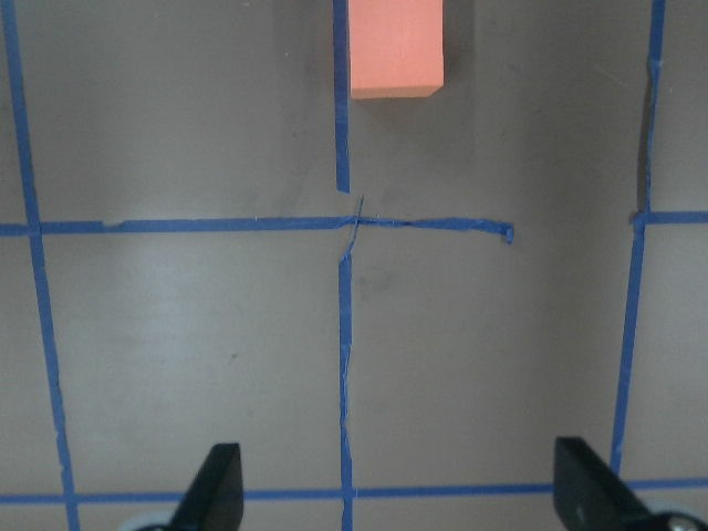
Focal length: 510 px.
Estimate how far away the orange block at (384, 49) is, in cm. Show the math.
True span ≈ 5.9 cm
Edge pixels: (350, 49), (441, 49)
Span in pixels = 441 - 350 = 91 px
Depth = focal length * true span / span in pixels = 510 * 5.9 / 91 = 33.1 cm
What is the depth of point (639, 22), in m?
0.382
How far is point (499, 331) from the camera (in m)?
0.432
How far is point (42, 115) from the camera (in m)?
0.388
